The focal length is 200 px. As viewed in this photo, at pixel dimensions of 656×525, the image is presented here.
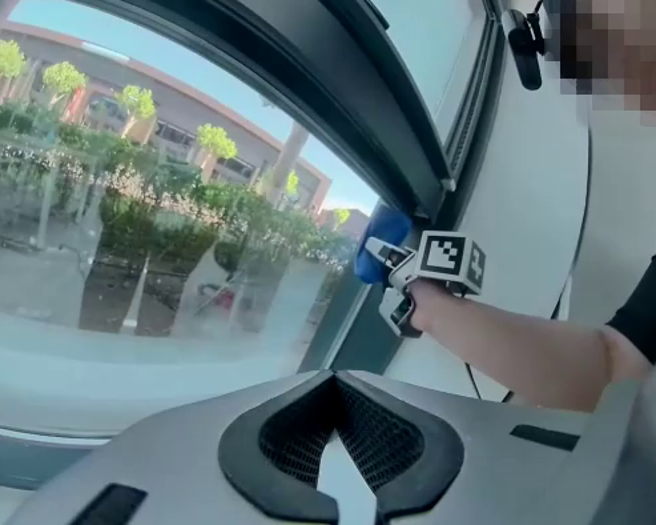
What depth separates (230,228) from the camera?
27.2cm

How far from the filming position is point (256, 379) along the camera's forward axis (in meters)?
0.418

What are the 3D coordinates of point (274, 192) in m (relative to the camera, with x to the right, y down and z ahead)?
(-0.080, -0.106, 0.291)

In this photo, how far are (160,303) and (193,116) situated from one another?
0.823ft

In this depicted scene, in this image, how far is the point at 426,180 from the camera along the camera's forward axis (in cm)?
33.8

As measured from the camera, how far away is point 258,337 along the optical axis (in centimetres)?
38.4

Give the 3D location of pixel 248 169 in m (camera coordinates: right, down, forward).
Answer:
(-0.108, -0.127, 0.252)

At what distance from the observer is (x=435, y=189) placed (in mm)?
375

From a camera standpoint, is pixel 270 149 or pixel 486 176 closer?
pixel 270 149

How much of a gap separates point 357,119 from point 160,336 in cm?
41.1

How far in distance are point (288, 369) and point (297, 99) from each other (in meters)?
0.554

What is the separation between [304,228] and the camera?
1.164 ft

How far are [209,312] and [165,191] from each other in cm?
19.5

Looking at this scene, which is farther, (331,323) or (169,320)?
(331,323)

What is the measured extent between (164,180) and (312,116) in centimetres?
19.6

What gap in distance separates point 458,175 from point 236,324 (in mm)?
548

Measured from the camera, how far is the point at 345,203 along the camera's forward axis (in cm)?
38.5

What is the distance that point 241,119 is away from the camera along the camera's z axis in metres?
0.214

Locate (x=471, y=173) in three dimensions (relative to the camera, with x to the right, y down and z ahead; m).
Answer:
(0.326, -0.206, 0.383)

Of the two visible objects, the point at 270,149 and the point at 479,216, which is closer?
the point at 270,149

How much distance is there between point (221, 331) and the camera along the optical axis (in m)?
0.324
